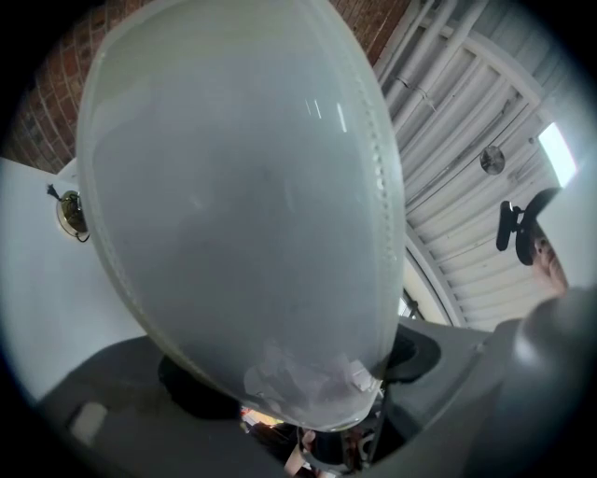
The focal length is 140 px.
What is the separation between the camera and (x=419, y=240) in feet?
4.454

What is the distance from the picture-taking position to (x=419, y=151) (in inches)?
38.69

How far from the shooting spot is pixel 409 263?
1.319 metres

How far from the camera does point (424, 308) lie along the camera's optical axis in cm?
133.6

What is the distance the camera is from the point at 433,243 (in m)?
1.255

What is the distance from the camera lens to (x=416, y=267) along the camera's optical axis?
1316mm

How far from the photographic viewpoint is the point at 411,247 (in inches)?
52.45

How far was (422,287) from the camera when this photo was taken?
4.203 ft

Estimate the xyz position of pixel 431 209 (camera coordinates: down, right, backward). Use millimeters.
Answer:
(-330, 1366, -1154)

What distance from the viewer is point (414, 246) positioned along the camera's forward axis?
1.302m
